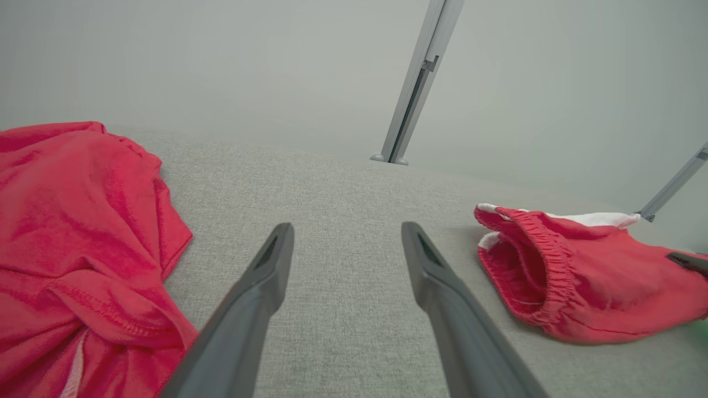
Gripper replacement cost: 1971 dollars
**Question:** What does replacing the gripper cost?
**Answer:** 1971 dollars

**Question:** Which has the larger depth value, the open waistband at [531, 265] or the spot at pixel [102, 186]?
**Answer:** the open waistband at [531, 265]

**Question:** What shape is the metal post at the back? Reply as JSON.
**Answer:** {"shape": "long, straight bar"}

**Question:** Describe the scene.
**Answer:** Two pieces of red fabric lie on a grey, textured surface, one at the left and one at the right. Two dark gripper fingers reach in from the bottom of the view. Metal posts stand in the background against a plain, pale backdrop.

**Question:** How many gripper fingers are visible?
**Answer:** Two fingers

**Question:** does the spot at pixel [256, 288] sit further than 200 mm away from the lens
Answer yes or no.
**Answer:** no

